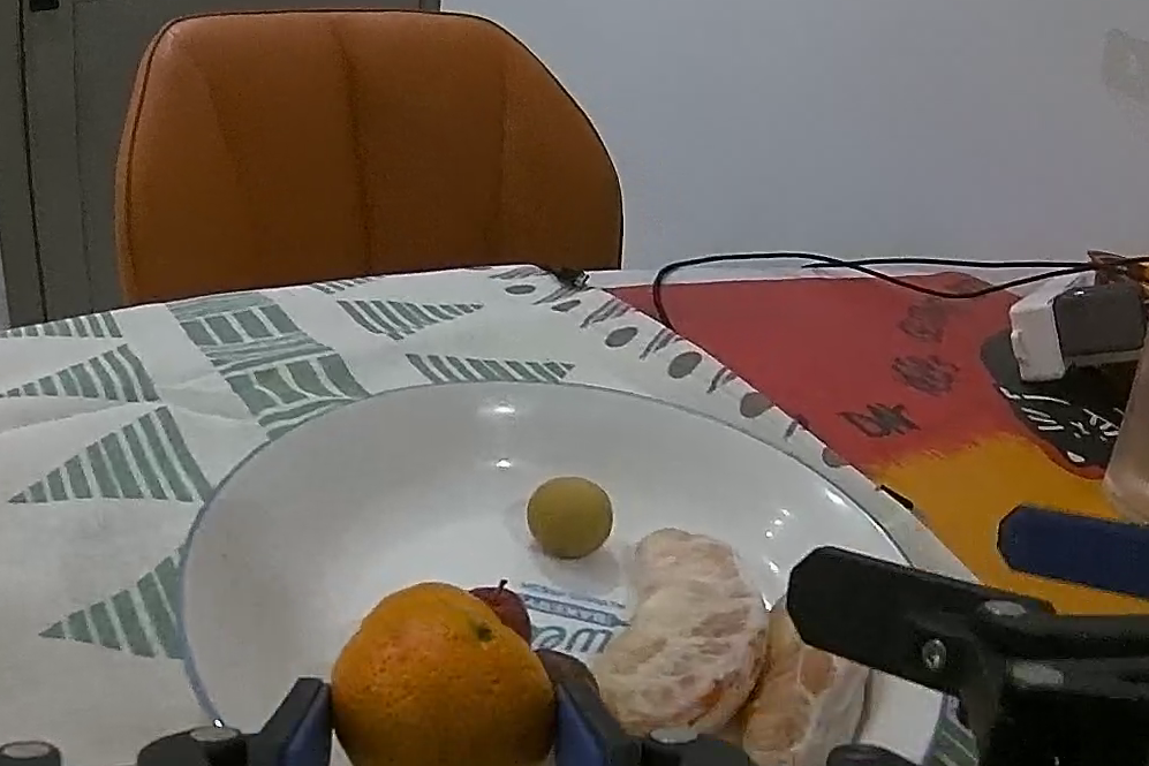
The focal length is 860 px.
How wide does the small green-yellow fruit located at x=567, y=512 measure (inches)? Reply in plain English. Around 1.1 inches across.
What's the z-distance of the small green-yellow fruit located at x=567, y=512 from the camera (inches)? Reply in plain English. 10.6 inches, roughly.
Give the depth of the white plate located at x=394, y=491 relative to the camera. [inches] Reply in plain English. Maybe 10.9 inches.
